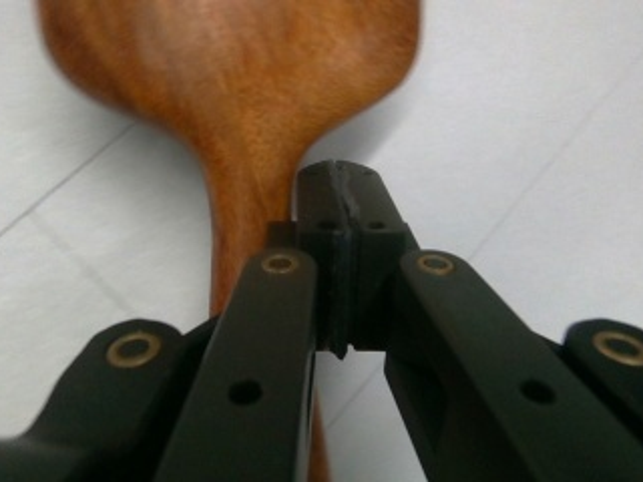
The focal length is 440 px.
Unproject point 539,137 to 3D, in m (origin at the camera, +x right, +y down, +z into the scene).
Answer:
(0.069, -0.033, 0.141)

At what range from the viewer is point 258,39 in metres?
0.08

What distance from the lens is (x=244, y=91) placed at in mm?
84

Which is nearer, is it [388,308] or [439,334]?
[439,334]

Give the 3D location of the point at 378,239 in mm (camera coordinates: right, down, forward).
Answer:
(11, 0, 82)

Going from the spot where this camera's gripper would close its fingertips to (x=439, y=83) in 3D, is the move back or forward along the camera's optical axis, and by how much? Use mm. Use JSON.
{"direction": "forward", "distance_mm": 28}

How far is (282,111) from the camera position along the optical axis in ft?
0.28

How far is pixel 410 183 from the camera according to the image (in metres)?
0.13

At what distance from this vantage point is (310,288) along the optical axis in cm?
7.2

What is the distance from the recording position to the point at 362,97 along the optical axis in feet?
0.29

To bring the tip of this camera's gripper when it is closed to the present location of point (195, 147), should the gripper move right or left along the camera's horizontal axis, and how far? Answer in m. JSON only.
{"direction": "left", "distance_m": 0.025}

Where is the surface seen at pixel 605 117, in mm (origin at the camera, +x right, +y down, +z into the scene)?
(94, -41, 148)

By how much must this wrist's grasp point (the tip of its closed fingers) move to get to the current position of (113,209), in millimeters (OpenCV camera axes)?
(-54, -3, 2)

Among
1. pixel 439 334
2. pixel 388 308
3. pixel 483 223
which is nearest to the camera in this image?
pixel 439 334

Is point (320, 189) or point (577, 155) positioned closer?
point (320, 189)

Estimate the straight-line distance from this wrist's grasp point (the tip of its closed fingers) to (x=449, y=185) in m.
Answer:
0.05

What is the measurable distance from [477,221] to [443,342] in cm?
7.9

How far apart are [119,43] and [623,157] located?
0.15 m

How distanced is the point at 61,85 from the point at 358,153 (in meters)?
0.08

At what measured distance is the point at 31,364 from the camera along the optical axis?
0.10m

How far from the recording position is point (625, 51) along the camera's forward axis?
6.04 inches

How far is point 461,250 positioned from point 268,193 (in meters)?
0.07

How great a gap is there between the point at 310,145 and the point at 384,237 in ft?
0.08

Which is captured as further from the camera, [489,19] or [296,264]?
[489,19]

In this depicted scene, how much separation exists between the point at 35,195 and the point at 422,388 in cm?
10.1

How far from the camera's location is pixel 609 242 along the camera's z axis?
142mm

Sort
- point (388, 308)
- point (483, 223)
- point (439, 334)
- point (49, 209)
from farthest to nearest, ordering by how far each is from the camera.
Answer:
1. point (483, 223)
2. point (49, 209)
3. point (388, 308)
4. point (439, 334)
